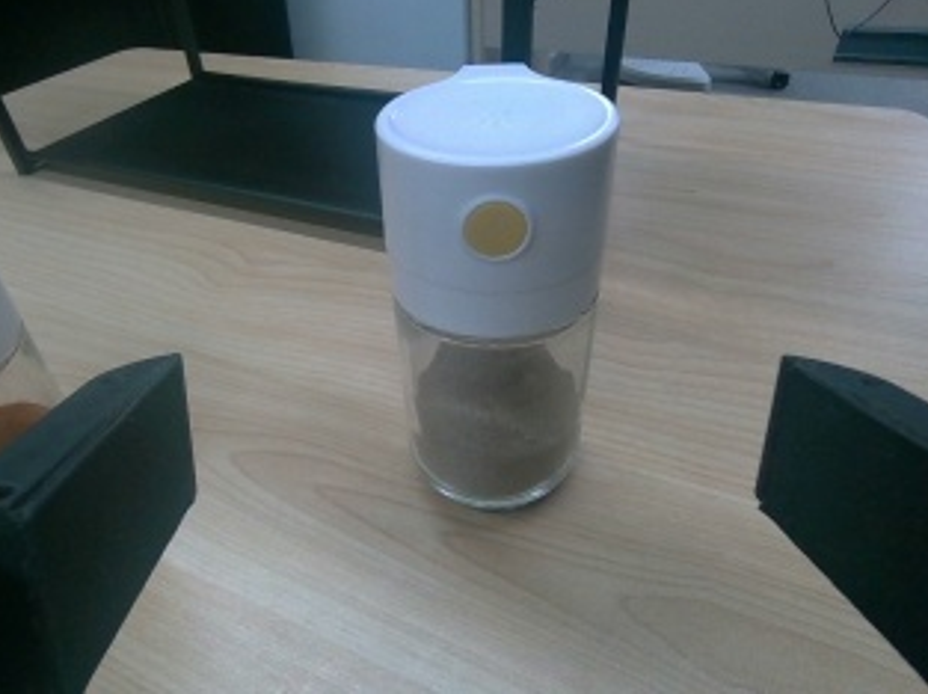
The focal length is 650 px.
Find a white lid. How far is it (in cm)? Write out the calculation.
Location: (499, 137)
Endpoints: (383, 201), (606, 201)
Apparent size = 606 - 383 = 223 px
True size ≈ 5.3 cm
Distance from the camera = focal length × true size / apparent size = 650 × 5.3 / 223 = 15.4 cm
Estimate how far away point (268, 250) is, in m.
0.372
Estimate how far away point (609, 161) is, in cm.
15.0
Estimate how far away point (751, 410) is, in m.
0.249
